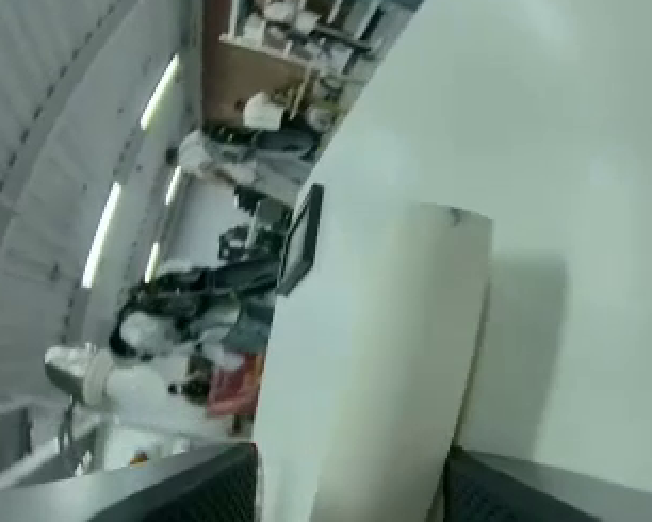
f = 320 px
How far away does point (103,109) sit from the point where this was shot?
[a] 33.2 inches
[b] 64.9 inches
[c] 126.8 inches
c
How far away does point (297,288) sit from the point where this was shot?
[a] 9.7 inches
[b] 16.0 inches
b
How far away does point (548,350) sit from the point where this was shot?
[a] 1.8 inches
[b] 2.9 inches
b
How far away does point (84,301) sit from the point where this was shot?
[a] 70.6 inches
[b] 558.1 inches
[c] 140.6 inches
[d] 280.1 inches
c
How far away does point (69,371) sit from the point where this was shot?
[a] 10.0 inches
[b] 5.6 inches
a
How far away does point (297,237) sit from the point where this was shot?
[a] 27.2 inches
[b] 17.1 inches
b
